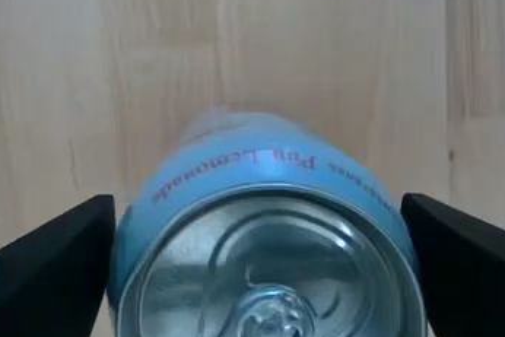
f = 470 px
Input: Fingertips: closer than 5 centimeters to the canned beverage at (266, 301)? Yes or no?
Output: yes
